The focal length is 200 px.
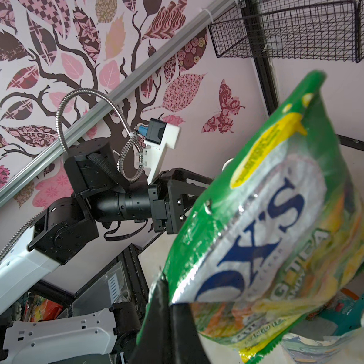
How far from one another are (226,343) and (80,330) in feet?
1.372

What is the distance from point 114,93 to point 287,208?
539 mm

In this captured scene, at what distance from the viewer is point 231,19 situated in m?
0.573

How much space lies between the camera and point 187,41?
0.541 m

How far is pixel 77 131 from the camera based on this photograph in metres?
0.517

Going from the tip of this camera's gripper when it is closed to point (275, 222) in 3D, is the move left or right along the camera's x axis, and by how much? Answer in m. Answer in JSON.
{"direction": "right", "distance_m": 0.039}

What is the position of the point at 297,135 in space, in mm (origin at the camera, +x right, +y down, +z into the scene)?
(37, -14, 68)

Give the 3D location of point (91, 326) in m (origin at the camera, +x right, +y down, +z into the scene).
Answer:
(-0.183, 0.269, 0.409)

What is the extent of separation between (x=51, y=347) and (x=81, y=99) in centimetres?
50.5

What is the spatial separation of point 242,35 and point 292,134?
681 mm

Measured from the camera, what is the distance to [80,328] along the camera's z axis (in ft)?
1.307

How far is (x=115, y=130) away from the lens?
0.587 m

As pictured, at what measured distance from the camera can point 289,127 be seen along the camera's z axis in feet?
0.222

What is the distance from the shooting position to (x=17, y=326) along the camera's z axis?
35.5cm

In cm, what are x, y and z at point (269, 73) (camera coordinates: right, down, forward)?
(29.9, -35.2, 71.1)

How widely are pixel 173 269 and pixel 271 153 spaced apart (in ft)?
0.176

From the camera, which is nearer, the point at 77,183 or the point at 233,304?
the point at 233,304

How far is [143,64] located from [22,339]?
599 mm

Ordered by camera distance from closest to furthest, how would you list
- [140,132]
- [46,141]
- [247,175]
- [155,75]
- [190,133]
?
[247,175], [140,132], [46,141], [155,75], [190,133]

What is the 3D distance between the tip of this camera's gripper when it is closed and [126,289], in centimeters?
66.3

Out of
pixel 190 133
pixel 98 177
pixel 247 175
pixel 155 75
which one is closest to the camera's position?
pixel 247 175

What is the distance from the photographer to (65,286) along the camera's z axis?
741 mm

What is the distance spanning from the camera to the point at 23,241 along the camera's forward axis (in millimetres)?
283

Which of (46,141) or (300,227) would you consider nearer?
(300,227)

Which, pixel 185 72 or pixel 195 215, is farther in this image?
pixel 185 72

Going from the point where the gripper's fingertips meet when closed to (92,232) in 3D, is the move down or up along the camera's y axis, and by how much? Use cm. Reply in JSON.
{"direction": "down", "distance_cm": 2.5}

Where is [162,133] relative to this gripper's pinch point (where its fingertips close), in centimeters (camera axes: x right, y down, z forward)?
(-2.1, -11.2, 19.1)
